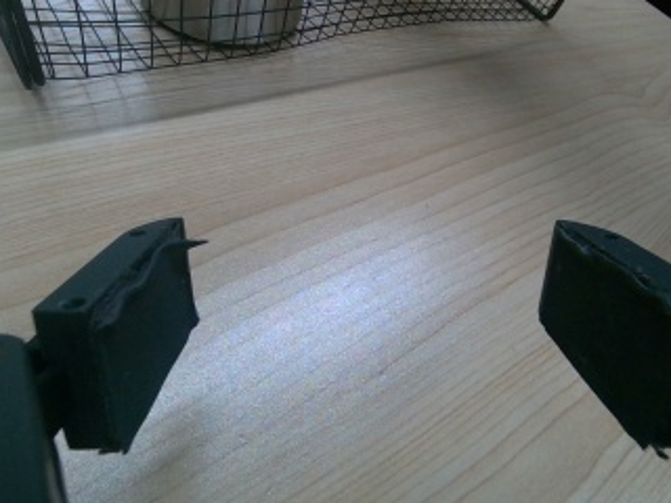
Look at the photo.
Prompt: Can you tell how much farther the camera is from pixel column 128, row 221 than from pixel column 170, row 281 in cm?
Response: 7.2

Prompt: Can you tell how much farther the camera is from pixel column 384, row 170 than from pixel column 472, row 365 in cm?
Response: 4.7

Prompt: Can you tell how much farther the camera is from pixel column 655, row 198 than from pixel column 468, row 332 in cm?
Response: 8.6

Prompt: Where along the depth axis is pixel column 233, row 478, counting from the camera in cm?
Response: 12.7

